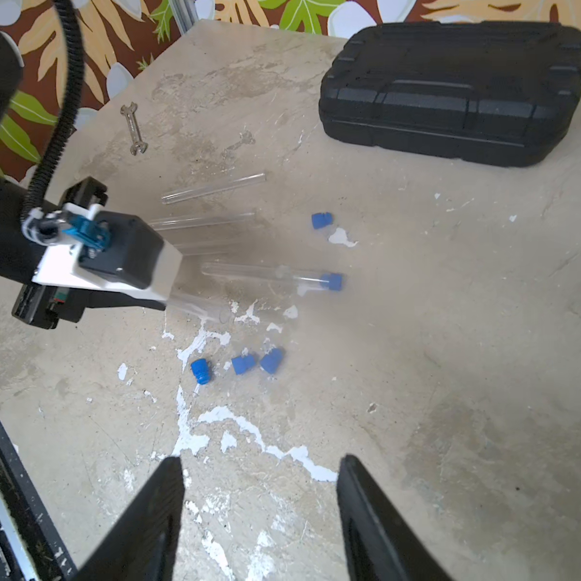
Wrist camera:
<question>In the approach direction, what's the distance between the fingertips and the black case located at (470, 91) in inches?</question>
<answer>12.0 inches</answer>
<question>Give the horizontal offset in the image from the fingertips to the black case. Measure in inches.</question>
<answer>8.1 inches right</answer>
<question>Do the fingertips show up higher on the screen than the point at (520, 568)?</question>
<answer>Yes</answer>
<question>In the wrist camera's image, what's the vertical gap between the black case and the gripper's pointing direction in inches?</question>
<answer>4.2 inches up</answer>
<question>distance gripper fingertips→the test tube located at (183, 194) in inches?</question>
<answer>16.4 inches</answer>
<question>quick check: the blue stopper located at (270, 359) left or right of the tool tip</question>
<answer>Right</answer>
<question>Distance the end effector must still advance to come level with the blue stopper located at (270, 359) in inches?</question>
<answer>7.2 inches</answer>
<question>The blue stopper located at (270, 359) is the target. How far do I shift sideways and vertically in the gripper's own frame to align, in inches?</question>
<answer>0.4 inches right; 4.0 inches down</answer>
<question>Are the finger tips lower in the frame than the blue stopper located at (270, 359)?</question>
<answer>Yes</answer>
